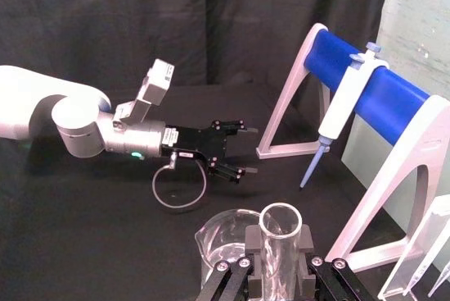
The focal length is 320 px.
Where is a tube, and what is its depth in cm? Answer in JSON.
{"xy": [280, 219], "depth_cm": 14.8}
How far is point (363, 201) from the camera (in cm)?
40.3
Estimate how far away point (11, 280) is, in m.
0.402
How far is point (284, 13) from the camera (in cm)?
87.8
